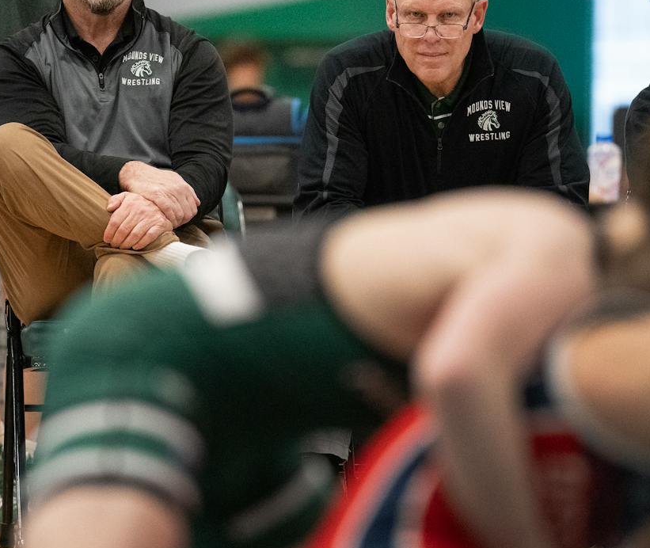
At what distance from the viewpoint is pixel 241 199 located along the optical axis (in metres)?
12.5

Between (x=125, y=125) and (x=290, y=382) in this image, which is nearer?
(x=290, y=382)

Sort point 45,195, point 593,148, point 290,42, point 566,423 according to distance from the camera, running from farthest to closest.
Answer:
point 290,42
point 593,148
point 45,195
point 566,423

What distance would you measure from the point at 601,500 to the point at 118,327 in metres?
0.62

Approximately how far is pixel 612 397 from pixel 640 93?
5876mm

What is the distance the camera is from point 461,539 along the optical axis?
3696mm

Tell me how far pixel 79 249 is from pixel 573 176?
1466mm

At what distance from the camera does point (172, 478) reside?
3.72m

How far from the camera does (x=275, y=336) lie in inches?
152

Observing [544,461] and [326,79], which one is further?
[326,79]

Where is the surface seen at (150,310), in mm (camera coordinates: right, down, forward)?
(-211, 44, 3924)

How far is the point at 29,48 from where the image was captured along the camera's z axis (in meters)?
9.13

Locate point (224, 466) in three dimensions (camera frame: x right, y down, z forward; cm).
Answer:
(-12, 24, 398)

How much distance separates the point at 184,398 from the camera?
3838mm

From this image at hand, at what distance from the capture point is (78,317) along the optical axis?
412cm

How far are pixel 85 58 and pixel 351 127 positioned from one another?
2.56 ft

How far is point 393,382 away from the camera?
399 cm

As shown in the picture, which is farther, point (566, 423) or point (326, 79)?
point (326, 79)

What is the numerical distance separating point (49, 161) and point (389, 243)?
15.5 ft

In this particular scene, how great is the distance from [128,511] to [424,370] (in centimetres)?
42

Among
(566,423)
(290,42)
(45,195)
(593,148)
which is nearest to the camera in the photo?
(566,423)

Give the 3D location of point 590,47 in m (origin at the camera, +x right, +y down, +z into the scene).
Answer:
(2.20, -1.88, 26.76)

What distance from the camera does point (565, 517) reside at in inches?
150
